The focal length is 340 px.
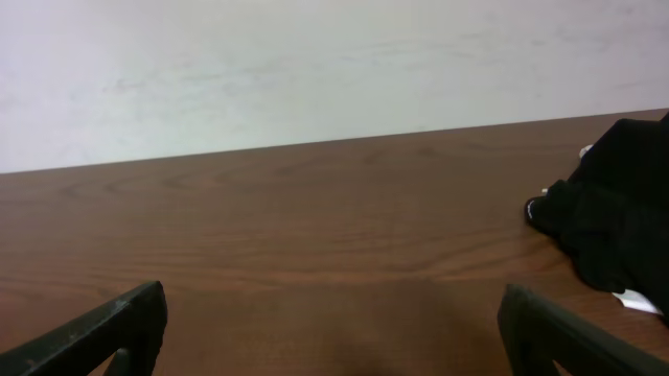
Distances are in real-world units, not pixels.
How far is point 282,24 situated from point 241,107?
0.499 feet

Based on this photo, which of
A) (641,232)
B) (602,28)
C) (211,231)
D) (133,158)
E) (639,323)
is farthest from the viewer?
(133,158)

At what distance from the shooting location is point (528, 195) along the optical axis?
0.40 m

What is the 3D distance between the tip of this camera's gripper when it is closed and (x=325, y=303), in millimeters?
222

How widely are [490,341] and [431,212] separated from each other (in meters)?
0.17

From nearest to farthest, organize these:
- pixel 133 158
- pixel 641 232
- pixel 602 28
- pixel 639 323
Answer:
pixel 639 323 → pixel 641 232 → pixel 602 28 → pixel 133 158

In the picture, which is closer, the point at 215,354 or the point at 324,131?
the point at 215,354

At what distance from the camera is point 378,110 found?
0.56 metres

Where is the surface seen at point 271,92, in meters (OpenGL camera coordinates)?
(-0.100, 0.157, -0.563)

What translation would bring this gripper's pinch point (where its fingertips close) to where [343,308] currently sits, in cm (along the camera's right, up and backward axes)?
(1.1, -7.3, -20.4)

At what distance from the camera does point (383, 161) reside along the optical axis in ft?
1.70

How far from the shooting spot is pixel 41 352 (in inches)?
2.26

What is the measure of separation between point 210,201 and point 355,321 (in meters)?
0.30

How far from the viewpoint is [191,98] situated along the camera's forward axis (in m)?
0.58

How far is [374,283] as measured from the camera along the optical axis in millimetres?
317

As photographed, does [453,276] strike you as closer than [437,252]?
Yes

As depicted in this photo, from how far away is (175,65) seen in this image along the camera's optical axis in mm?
554

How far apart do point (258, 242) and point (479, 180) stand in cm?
29.1

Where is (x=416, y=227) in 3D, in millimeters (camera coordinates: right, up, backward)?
(95, -45, -379)

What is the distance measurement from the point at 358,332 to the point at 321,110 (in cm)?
38.8

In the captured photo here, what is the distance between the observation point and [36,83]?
1.934ft

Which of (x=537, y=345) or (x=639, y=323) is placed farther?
(x=639, y=323)

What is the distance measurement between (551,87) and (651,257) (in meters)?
0.34

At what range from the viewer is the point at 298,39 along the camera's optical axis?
20.38 inches

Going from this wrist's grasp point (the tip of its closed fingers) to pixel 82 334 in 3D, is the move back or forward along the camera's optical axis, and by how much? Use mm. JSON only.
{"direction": "back", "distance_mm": 30}

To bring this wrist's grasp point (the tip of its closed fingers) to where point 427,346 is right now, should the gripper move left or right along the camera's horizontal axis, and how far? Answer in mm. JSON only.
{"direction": "right", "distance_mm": 73}

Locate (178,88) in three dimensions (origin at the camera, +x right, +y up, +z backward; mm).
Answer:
(-260, 167, -573)
